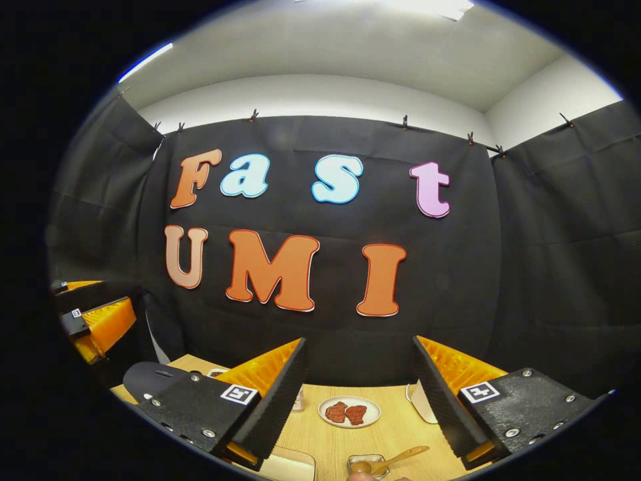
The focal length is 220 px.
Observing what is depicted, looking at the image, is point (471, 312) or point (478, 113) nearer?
point (471, 312)

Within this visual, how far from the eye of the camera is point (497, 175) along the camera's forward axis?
0.827 m

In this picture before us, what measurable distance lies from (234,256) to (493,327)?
116.9 cm

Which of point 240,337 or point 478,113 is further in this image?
point 478,113

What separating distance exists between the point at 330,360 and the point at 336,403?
0.212 m

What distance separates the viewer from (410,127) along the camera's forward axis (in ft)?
2.994

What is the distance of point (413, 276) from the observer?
0.745m

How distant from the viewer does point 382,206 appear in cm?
80.9

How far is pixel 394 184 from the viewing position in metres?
0.826

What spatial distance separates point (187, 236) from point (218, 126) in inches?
28.93

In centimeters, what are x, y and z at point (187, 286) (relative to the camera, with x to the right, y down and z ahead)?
(-60.7, 22.3, 80.4)

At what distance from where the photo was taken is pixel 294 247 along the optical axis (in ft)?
2.625

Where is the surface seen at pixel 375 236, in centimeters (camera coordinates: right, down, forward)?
(20.7, -1.6, 78.9)

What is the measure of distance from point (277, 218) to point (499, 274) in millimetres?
1002

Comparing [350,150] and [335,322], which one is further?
[350,150]

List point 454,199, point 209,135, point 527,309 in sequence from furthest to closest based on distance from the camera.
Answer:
point 209,135, point 454,199, point 527,309

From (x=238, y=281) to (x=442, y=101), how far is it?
2814 millimetres

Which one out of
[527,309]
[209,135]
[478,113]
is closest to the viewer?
[527,309]

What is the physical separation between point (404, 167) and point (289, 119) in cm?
64.5

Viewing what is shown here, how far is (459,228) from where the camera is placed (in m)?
0.765

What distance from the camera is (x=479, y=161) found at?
2.733 ft

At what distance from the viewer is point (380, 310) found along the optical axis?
73.6 cm

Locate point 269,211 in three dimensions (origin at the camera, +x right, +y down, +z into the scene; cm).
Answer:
(-20.6, -13.0, 83.5)
